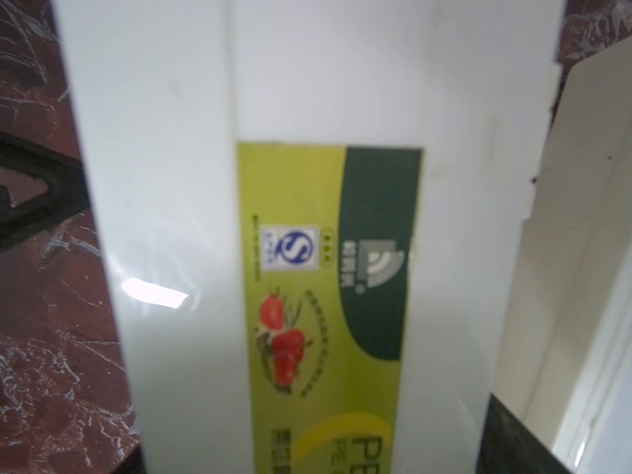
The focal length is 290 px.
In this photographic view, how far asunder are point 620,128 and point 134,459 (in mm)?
209

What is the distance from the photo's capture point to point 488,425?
0.072 metres

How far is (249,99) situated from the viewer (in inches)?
1.98

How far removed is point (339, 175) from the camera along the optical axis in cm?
5.4

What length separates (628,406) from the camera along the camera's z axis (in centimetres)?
12.3

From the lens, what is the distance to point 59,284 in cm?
21.2

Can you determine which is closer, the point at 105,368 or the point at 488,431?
the point at 488,431

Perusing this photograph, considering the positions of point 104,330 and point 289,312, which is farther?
point 104,330

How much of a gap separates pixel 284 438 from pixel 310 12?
0.255ft

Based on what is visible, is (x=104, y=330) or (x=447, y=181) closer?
(x=447, y=181)

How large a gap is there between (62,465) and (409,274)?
0.313m

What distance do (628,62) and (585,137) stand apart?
0.108 ft

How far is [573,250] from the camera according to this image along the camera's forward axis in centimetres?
13.7

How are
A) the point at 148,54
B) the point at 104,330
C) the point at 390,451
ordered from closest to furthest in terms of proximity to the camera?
the point at 148,54 < the point at 390,451 < the point at 104,330

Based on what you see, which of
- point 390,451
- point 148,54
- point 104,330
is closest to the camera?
point 148,54

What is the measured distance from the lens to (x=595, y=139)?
13.7 cm

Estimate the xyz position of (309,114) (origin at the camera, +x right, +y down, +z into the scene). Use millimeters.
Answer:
(-1, -20, 51)

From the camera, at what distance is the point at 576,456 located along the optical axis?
4.97 inches

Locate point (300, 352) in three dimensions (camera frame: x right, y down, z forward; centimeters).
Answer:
(-0.3, 2.2, 6.1)

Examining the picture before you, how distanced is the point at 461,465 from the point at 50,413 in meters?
0.285

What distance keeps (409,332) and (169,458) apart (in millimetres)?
57

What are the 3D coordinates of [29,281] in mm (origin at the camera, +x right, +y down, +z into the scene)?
(-192, 28, 213)

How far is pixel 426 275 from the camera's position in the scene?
0.195ft
